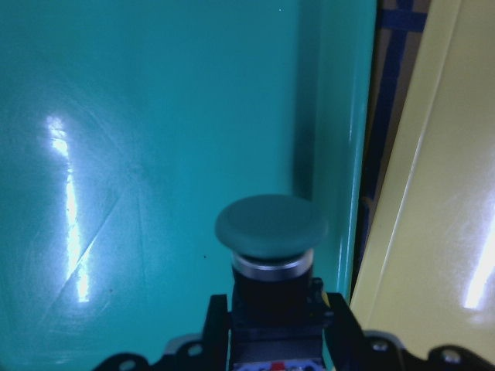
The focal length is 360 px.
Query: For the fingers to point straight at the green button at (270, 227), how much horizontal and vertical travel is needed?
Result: left: 0.4 cm / up: 4.5 cm
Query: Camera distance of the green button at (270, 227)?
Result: 13.4 cm
